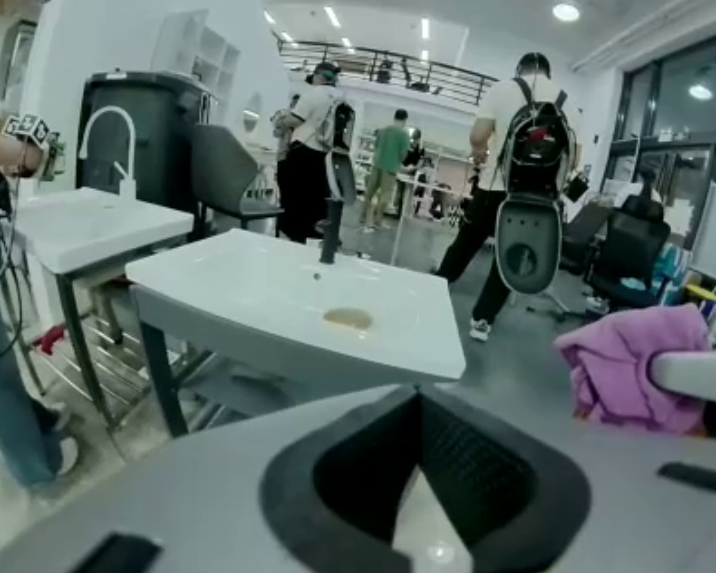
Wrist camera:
[request] Need the farther of the surface at <541, 394> and the surface at <499, 316> from the camera.
[reply] The surface at <499, 316>.
[request] How much is the distance from the surface at <499, 316> to the surface at <657, 145>?
[reply] 174.6 in.
[request] Which is further into the scene, the surface at <600, 376> or the surface at <657, 145>?
[reply] The surface at <657, 145>.
[request] Of the surface at <160, 260> and the surface at <568, 325>, which one is farther from the camera?
[reply] The surface at <568, 325>.
[request] What's the z-distance of the surface at <332, 205> from the camera?
[reply] 26.5 in.
